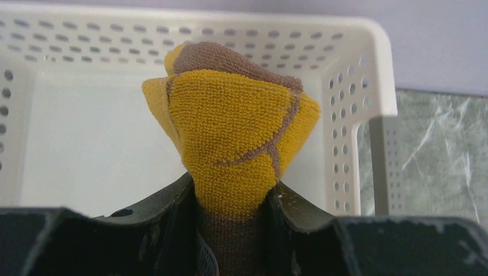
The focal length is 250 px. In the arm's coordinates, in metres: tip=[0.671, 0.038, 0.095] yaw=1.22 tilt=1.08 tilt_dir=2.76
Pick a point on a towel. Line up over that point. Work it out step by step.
Towel: at (234, 111)
Spot straight below the gripper: (233, 168)
Error right in the image: about -0.001 m
Error up in the image: about 0.017 m
Image right, in the arm's axes = (cos(yaw), sin(yaw)) = (cos(1.22), sin(1.22)) = (0.344, 0.939)
Image up, in the arm's axes = (-sin(yaw), cos(yaw)) = (-0.939, 0.344)
Move = error right * image right + error up * image up = -0.001 * (0.344, 0.939) + 0.017 * (-0.939, 0.344) = (-0.016, 0.005) m
Goal = tip + move = (0.671, 0.038) + (-0.016, 0.005) = (0.655, 0.043) m
Length of the move = sqrt((-0.016)^2 + 0.005^2) = 0.017 m
Already lined up (within 0.02 m)? 0.017 < 0.02, so yes
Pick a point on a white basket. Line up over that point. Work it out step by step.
White basket: at (88, 156)
Spot straight below the gripper: (233, 168)
Error right in the image: about -0.123 m
Error up in the image: about 0.014 m
Image right, in the arm's axes = (cos(yaw), sin(yaw)) = (cos(1.22), sin(1.22)) = (0.344, 0.939)
Image up, in the arm's axes = (-sin(yaw), cos(yaw)) = (-0.939, 0.344)
Move = error right * image right + error up * image up = -0.123 * (0.344, 0.939) + 0.014 * (-0.939, 0.344) = (-0.055, -0.111) m
Goal = tip + move = (0.671, 0.038) + (-0.055, -0.111) = (0.616, -0.073) m
Length of the move = sqrt((-0.055)^2 + (-0.111)^2) = 0.124 m
Already lined up (within 0.02 m)? 0.124 >= 0.02, so no
